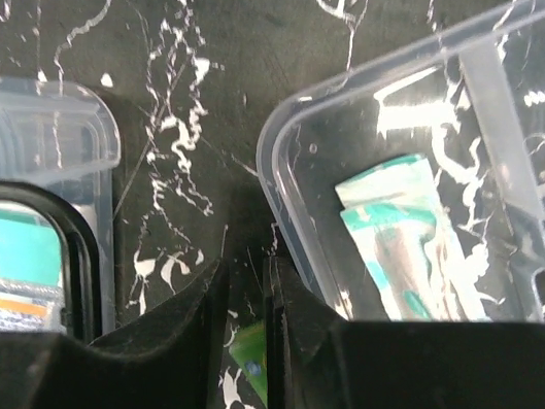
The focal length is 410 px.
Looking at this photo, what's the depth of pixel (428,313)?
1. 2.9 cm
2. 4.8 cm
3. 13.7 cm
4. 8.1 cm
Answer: 3. 13.7 cm
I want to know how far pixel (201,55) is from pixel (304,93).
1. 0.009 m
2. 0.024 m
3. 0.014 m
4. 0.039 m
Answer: 4. 0.039 m
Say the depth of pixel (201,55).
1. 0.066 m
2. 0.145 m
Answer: 2. 0.145 m
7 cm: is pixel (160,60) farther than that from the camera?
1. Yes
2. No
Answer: 1. Yes
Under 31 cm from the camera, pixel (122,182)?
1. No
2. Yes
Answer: 2. Yes
